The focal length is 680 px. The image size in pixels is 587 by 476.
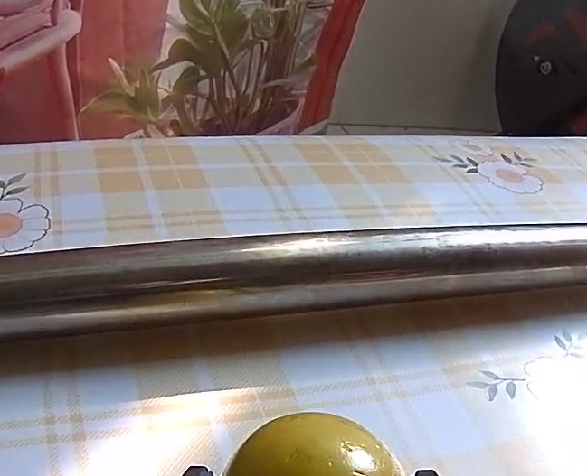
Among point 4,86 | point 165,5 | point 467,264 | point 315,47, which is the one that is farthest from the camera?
point 315,47

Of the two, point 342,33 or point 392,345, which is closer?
point 392,345

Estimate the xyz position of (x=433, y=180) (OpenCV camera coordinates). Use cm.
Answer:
(7.3, -3.1, 35.1)

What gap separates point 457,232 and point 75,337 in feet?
0.475

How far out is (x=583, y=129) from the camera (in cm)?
117.2

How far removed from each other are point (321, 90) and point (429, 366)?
32.39 inches

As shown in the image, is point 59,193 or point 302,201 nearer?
point 59,193

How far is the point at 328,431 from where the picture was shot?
0.136 metres

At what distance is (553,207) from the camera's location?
1.161 feet

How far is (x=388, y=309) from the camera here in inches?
10.02

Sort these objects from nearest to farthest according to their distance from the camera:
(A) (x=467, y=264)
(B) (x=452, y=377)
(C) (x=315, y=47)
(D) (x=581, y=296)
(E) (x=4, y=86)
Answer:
(B) (x=452, y=377)
(A) (x=467, y=264)
(D) (x=581, y=296)
(E) (x=4, y=86)
(C) (x=315, y=47)

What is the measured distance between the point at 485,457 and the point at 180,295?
4.37 inches

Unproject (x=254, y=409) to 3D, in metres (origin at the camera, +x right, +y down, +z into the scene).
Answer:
(-0.012, 0.053, 0.204)

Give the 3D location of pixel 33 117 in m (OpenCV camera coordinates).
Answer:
(-0.240, -0.116, 0.591)

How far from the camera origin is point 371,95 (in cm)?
144.3

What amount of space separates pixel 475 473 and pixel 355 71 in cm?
127.4

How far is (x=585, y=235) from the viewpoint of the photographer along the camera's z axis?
0.276 m

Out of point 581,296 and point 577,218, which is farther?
point 577,218

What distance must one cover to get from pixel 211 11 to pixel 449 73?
34.07 inches

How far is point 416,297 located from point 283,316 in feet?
0.166

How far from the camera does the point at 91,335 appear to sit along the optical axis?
0.216 metres

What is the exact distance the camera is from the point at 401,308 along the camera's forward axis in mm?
257

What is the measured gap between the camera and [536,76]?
1.275 metres
